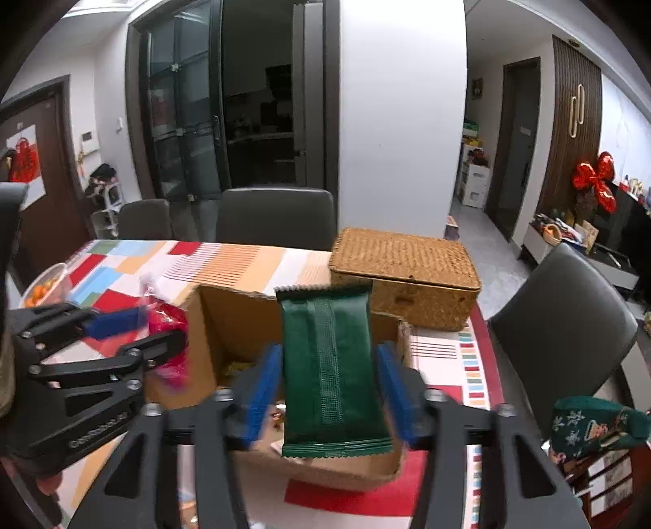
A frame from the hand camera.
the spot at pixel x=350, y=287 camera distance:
0.13 m.
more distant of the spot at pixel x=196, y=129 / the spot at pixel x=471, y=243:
The spot at pixel x=471, y=243.
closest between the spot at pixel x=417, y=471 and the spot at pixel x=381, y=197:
The spot at pixel x=417, y=471.
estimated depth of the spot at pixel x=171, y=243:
0.65 m.
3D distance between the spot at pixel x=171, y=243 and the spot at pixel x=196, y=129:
1.12 m.
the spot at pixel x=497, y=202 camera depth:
2.62 m.
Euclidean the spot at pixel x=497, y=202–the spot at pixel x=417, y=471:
3.42 m.
